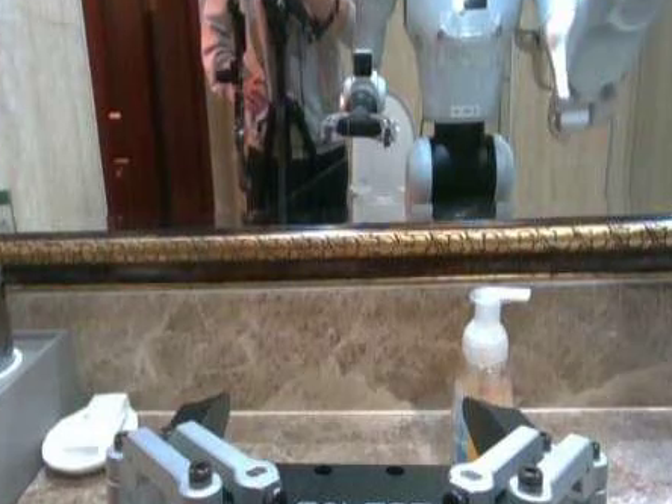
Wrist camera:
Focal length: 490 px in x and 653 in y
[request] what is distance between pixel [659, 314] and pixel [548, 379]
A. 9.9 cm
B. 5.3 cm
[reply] A
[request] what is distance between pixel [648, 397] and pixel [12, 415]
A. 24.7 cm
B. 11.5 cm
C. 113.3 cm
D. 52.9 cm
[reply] D
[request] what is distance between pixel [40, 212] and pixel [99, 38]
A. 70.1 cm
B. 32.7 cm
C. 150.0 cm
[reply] A
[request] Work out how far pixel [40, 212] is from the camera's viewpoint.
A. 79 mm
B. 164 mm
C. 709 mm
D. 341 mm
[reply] C
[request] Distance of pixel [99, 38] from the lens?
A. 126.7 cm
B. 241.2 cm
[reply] A
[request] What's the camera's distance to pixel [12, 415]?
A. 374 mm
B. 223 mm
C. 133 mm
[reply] A
